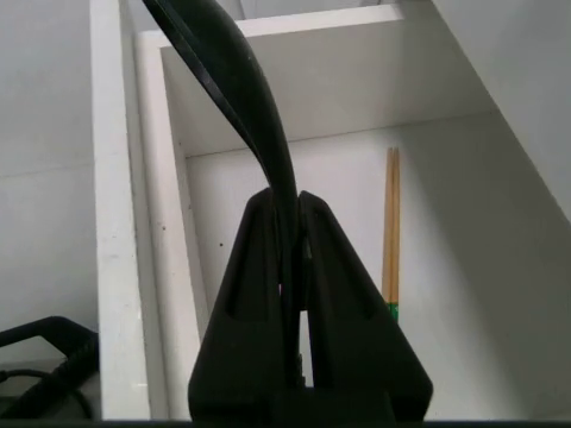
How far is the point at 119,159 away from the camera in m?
0.186

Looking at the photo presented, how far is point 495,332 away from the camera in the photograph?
1.063 ft

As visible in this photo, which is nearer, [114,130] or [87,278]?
[114,130]

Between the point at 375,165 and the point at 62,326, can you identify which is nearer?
the point at 375,165

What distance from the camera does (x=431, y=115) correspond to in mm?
406

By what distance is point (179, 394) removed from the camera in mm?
175

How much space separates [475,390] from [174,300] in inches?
9.70

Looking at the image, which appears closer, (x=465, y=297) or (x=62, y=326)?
(x=465, y=297)

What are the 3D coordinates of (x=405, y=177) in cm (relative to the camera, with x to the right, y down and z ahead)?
(11.5, -3.5, 38.5)

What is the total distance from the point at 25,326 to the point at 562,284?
578 millimetres

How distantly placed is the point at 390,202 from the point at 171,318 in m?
0.246

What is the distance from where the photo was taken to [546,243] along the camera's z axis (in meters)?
0.360

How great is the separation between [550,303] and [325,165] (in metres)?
0.226

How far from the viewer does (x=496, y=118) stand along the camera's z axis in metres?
0.419

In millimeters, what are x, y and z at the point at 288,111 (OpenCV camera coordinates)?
(2, -94, 353)

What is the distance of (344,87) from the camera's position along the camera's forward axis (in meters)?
0.340

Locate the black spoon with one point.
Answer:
(226, 71)

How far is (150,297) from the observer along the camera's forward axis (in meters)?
0.179
